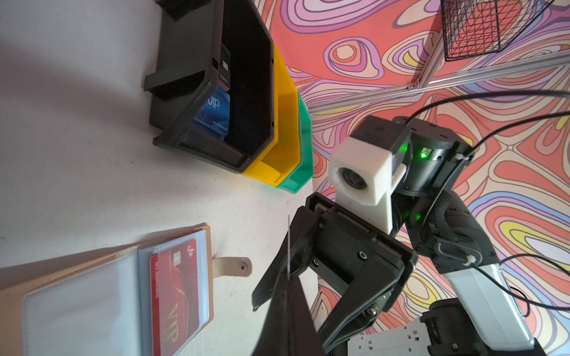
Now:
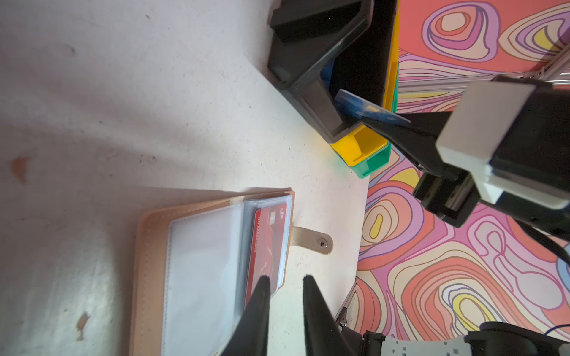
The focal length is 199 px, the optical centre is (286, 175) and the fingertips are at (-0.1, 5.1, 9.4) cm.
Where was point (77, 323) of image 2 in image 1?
out of view
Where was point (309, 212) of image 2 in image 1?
[236, 239]
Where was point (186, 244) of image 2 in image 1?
[50, 313]
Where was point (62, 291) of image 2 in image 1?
out of view
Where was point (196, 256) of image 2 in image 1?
[66, 321]
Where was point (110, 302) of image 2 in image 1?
out of view
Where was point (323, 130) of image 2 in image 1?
[223, 165]
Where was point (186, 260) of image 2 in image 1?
[52, 329]
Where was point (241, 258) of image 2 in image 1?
[142, 307]
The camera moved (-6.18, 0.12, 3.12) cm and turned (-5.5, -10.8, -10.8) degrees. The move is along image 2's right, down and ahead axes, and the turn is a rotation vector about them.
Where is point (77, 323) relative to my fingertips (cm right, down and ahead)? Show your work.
Match in image 1: out of view, so can't triangulate
Depth ≈ 8.2 cm
Right of the camera ≈ -8.7 cm
Down from the camera ≈ 5.7 cm
Offset = (right, down, depth) - fingertips = (-8.7, 5.7, 8.2) - (-0.1, 5.1, 9.4) = (-8.6, 0.6, -1.2) cm
If I closed now, would that point be between the fingertips? no
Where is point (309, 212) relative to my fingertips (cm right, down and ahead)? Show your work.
Match in image 1: (236, 239)
Lens distortion: small
Without the rotation = (236, 239) rotated by (5.5, 10.8, 10.8) degrees = (266, 210)
Parallax in x = 266 - 309 = -43 px
Pixels from centre = 266 - 286 = -20 px
Depth = (focal length · move right - pixels from centre · move ahead) / parallax = (199 · (-6.18) - (-20) · 3.12) / (-43) = (-1229.82 - (-62.4)) / (-43) = -1167.42 / (-43) = 27.1 cm
Right of the camera ≈ 3.1 cm
Down from the camera ≈ 4.8 cm
Offset = (right, down, depth) - fingertips = (3.1, 4.8, 27.1) - (-0.1, 5.1, 9.4) = (3.2, -0.3, 17.7) cm
If I closed now, would that point be between the fingertips? no
